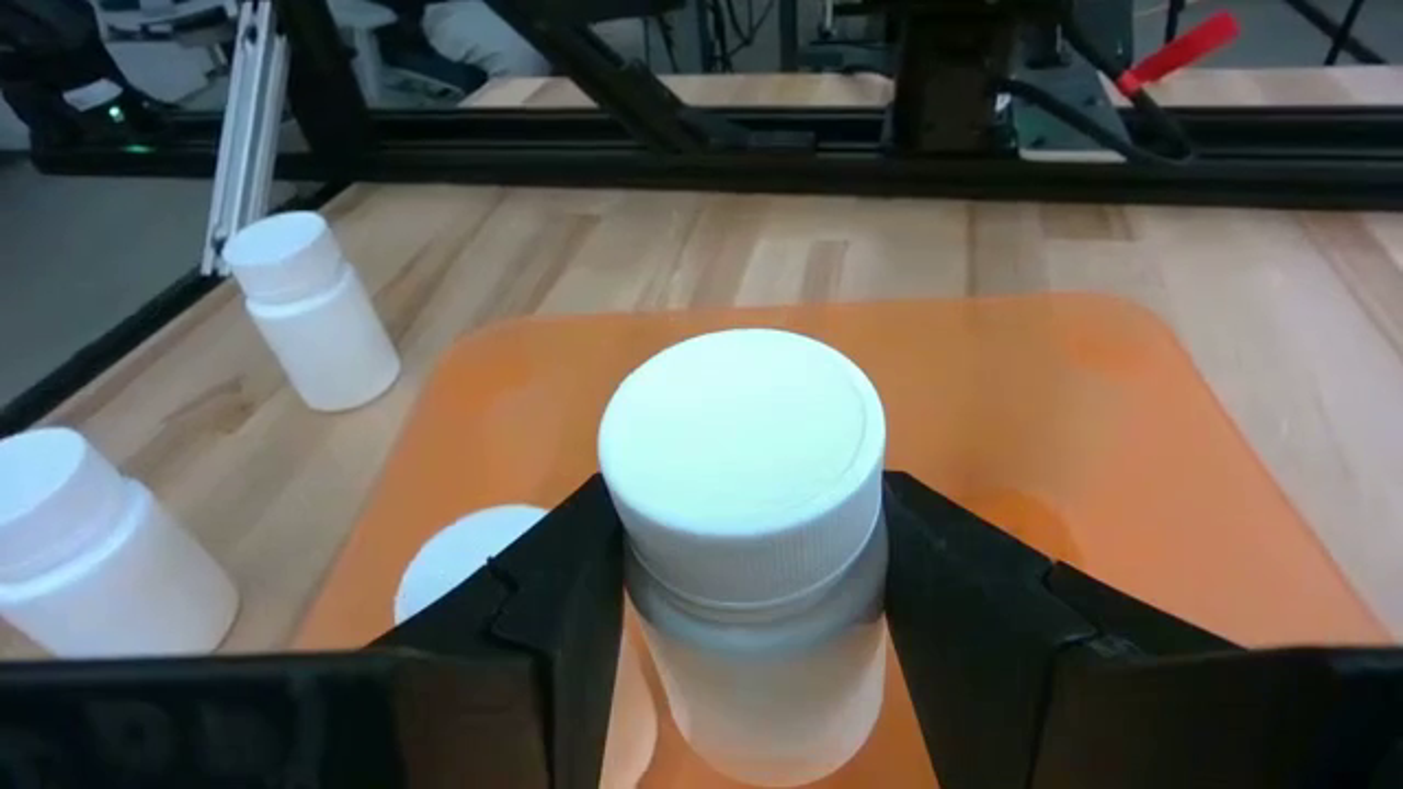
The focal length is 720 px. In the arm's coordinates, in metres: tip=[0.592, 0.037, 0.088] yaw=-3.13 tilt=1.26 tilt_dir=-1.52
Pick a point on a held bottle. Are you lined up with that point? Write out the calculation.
Held bottle: at (746, 546)
Going straight down, the gripper lands at: (764, 511)
Gap right in the image: about -0.002 m
Gap up in the image: about -0.014 m
Image right, in the arm's axes = (cos(yaw), sin(yaw)) = (cos(-3.13), sin(-3.13)) = (-1.000, -0.012)
Image up, in the arm's axes = (-sin(yaw), cos(yaw)) = (0.012, -1.000)
Move = gap right * image right + gap up * image up = -0.002 * (-1.000, -0.012) + (-0.014) * (0.012, -1.000) = (0.002, 0.014) m
Goal = tip + move = (0.592, 0.037) + (0.002, 0.014) = (0.594, 0.051) m
Length of the move = sqrt(0.002^2 + 0.014^2) = 0.014 m
Lined up (within 0.02 m)? 0.014 < 0.02, so yes
